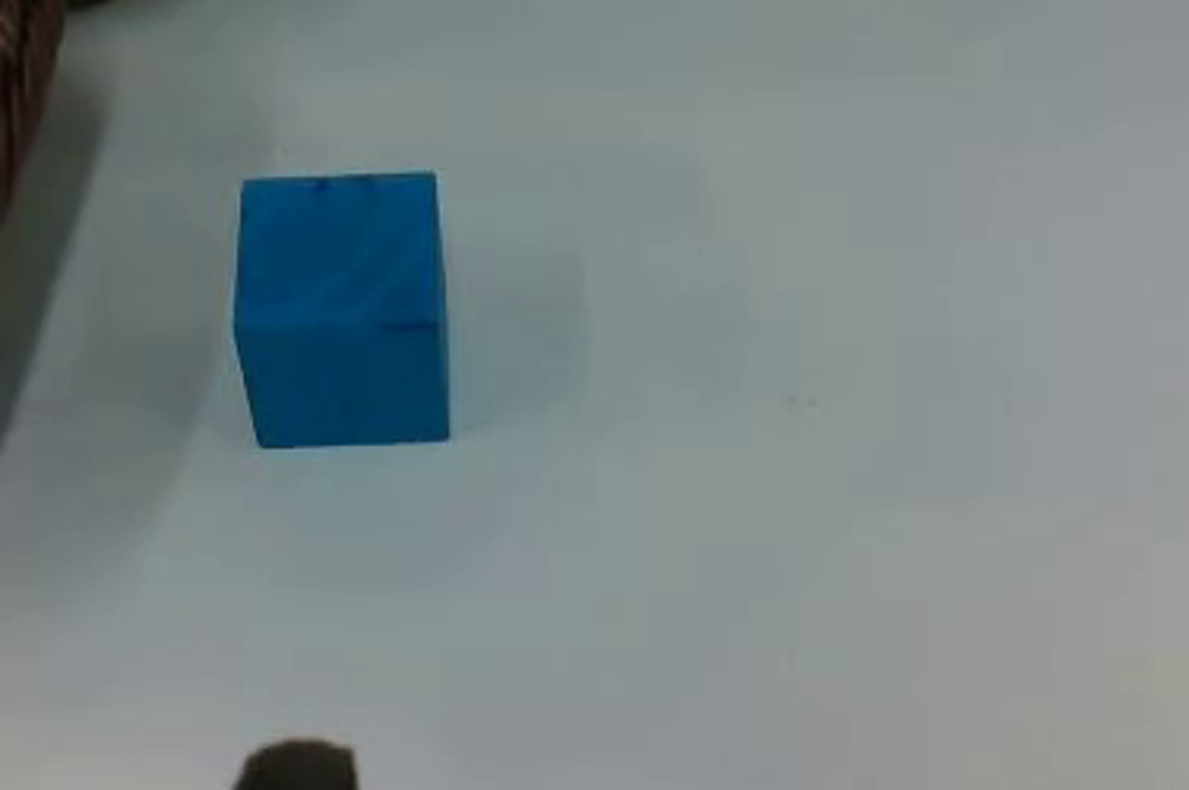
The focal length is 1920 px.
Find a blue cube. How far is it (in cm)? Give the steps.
Pixel: (336, 260)
Opposite edges: (335, 177), (345, 445)
Size in pixels = sqrt((345 - 335)**2 + (445 - 177)**2) = 268 px
Actual size ~ 6.7 cm
Depth = focal length * actual size / size in pixels = 1920 * 6.7 / 268 = 48.0 cm
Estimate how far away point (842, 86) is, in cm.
55.9
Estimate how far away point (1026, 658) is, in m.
0.437
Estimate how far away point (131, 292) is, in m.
0.522
